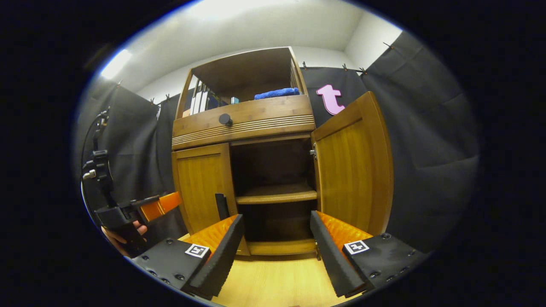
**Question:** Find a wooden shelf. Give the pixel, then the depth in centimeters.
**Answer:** (276, 194), 48.3 centimetres

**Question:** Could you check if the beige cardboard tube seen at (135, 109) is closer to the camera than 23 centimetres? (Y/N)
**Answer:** I'd need a view that shows the beige cardboard tube, and this one doesn't.

